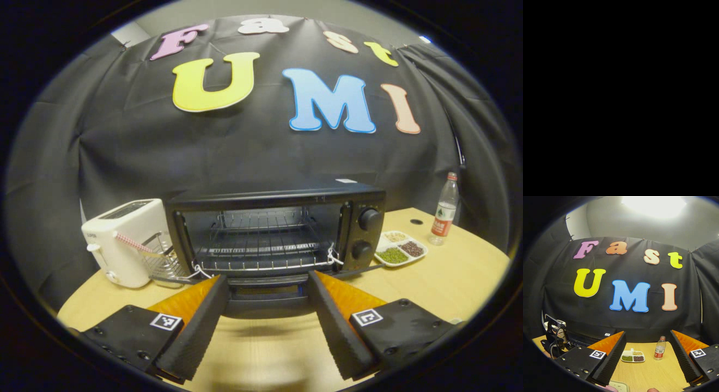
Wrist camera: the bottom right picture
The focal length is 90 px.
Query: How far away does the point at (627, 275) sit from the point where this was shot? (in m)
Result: 0.742 m
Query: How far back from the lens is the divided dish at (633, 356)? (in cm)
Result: 42.8 cm
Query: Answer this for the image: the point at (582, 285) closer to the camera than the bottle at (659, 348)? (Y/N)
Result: N
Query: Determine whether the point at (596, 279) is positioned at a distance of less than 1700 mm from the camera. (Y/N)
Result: Y
